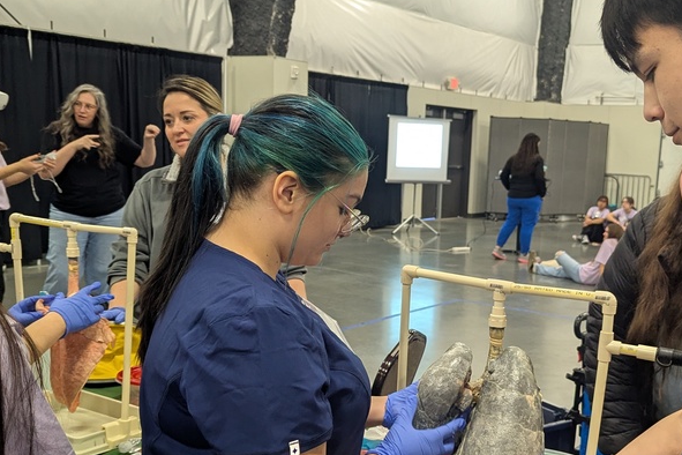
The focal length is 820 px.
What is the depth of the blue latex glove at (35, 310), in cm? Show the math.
Endpoints: (13, 320), (57, 294)
Real size ≈ 11.2 cm
Size in pixels = √((57 - 13)² + (320 - 294)²) = 51 px
Distance = focal length × real size / size in pixels = 820 × 11.2 / 51 = 180.1 cm
